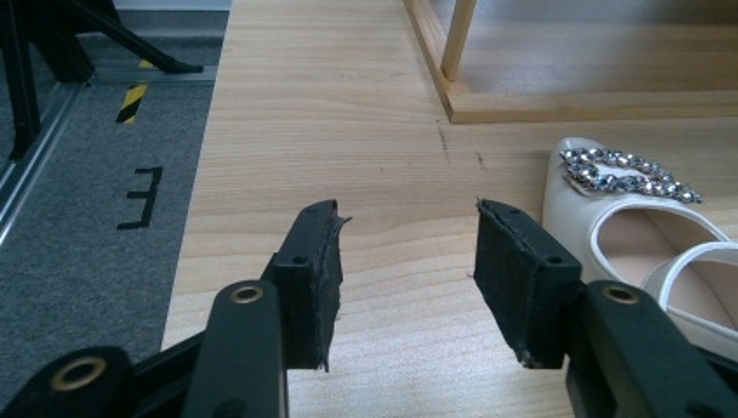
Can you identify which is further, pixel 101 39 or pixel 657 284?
pixel 101 39

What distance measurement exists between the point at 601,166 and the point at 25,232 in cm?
131.1

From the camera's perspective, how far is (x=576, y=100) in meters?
0.269

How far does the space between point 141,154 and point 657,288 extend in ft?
4.424

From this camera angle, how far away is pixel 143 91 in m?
1.366

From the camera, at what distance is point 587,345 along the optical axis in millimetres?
68

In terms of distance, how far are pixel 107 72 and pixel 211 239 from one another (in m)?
1.629

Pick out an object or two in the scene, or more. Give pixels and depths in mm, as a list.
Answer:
- leg (458, 42): 253 mm

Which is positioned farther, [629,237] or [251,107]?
[251,107]

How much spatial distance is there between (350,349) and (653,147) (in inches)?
9.76

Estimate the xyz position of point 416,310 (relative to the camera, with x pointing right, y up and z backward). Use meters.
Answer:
(0.022, -0.046, -0.173)

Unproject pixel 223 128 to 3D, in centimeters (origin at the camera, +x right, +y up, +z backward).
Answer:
(-9.3, 5.2, -24.0)

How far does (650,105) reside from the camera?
274 millimetres

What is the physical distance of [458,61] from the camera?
0.874 feet

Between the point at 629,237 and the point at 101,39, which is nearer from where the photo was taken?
the point at 629,237

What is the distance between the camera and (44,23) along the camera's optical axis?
122.7 cm

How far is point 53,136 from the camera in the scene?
120.9 cm

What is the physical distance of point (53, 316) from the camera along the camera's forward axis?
86.3 centimetres
